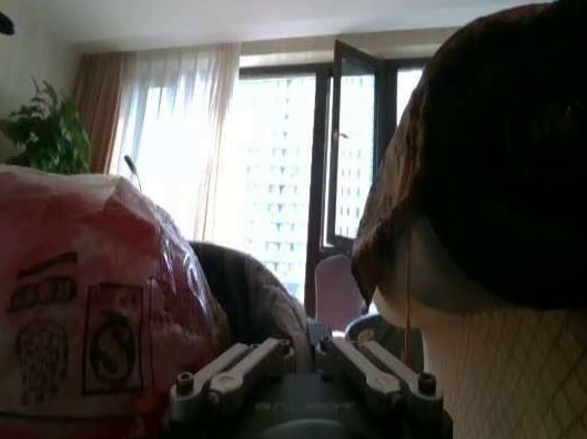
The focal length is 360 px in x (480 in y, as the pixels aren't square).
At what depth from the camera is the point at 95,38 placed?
3.27 m

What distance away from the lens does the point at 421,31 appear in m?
2.94

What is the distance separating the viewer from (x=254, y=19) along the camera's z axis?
2.92 meters

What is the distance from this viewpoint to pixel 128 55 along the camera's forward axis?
135.97 inches

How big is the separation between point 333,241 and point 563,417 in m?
2.52

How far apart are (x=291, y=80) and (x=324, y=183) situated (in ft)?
2.76

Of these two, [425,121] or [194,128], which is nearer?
[425,121]

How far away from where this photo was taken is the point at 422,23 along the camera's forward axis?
284.8 cm

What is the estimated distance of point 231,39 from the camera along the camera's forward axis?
317.9 centimetres

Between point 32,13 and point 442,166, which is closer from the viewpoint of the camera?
point 442,166

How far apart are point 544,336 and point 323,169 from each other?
2861 mm

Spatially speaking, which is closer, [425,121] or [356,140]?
[425,121]

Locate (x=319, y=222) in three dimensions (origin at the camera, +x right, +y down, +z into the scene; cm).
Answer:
(21.0, 1.7, 310.5)

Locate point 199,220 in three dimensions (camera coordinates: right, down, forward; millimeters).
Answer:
(-816, 3, 3047)

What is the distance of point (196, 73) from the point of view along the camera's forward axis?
3367 millimetres

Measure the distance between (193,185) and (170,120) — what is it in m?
0.59

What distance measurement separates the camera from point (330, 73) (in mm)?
3351
